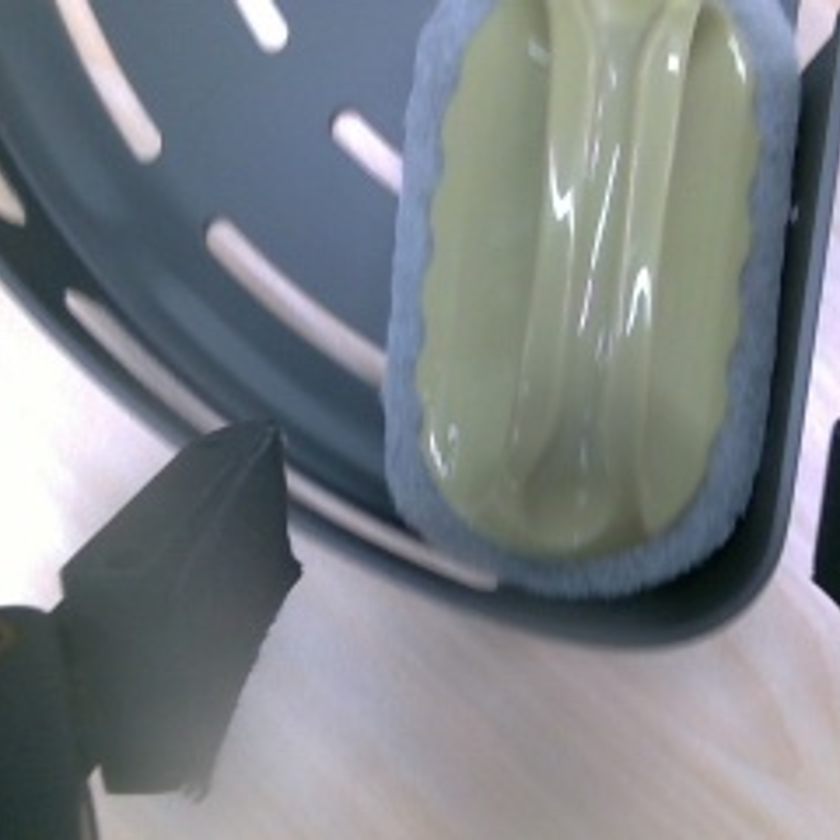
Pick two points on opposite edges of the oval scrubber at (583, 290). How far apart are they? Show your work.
True size ~ 7.5 cm
Edges: (397, 275), (773, 307)
Apparent size = sqrt((773 - 397)**2 + (307 - 275)**2) = 377 px
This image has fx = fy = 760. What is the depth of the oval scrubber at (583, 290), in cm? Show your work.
Depth = focal length * true size / apparent size = 760 * 7.5 / 377 = 15.1 cm
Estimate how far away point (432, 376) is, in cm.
15.0
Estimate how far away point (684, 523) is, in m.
0.15
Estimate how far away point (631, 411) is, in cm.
14.2
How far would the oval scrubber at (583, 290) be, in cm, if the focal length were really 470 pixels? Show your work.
Depth = focal length * true size / apparent size = 470 * 7.5 / 377 = 9.4 cm
